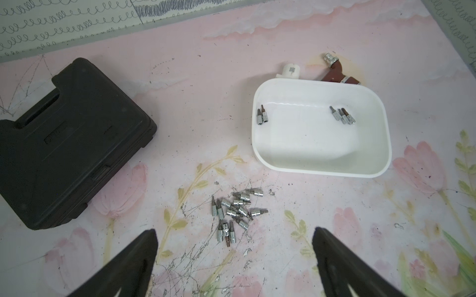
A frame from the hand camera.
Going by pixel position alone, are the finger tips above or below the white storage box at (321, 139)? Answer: Below.
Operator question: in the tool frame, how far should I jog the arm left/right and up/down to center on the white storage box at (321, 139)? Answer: Right 18.4 cm, down 6.2 cm.
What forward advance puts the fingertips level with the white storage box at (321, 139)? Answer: 25.9 cm.
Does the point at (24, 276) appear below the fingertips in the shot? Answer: Yes.
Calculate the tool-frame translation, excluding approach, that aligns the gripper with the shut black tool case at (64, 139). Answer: Left 28.2 cm, down 2.9 cm.
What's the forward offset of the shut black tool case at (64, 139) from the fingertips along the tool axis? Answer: 18.8 cm.
